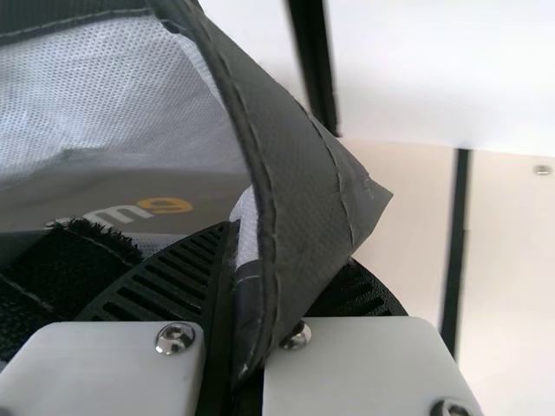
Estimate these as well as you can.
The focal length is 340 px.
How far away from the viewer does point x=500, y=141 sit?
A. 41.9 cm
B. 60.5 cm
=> A. 41.9 cm
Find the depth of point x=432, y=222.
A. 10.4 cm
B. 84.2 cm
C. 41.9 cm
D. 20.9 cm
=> C. 41.9 cm
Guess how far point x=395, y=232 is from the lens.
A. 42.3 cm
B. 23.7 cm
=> A. 42.3 cm
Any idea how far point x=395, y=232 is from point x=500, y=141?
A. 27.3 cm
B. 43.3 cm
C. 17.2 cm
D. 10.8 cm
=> C. 17.2 cm
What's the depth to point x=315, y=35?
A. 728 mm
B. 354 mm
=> B. 354 mm
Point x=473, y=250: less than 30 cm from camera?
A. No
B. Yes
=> A. No
